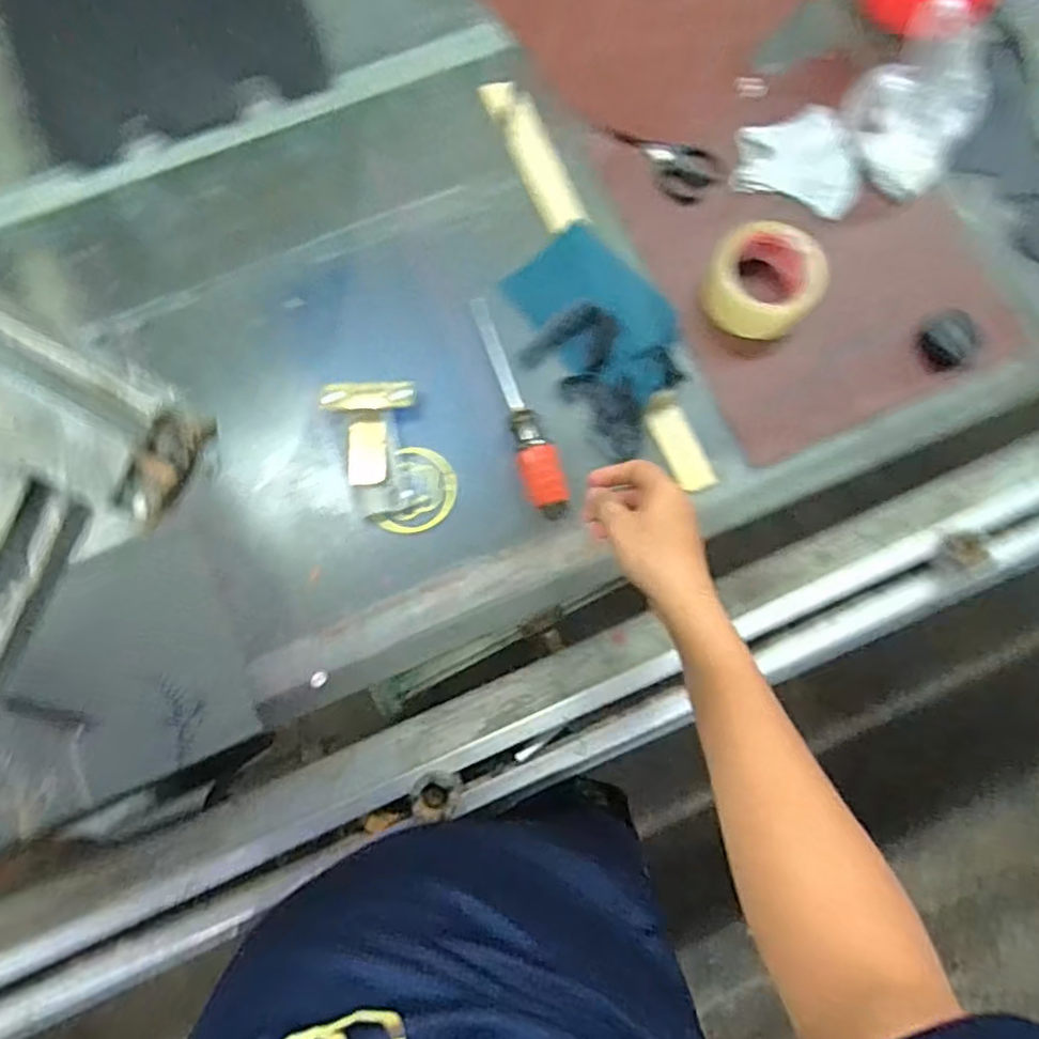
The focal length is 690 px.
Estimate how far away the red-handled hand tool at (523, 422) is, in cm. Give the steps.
Edge pixels: (483, 298), (556, 518)
Actual size across the line of sight ≈ 21.5 cm
Apparent size = √((556 - 483)² + (518 - 298)²) = 232 px
Distance = focal length · actual size / apparent size = 690 · 21.5 / 232 = 63.9 cm
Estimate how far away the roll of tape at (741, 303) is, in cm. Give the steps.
Edge pixels: (703, 281), (830, 281)
Actual size across the line of sight ≈ 12.2 cm
Apparent size = 830 - 703 = 127 px
Distance = focal length · actual size / apparent size = 690 · 12.2 / 127 = 66.3 cm
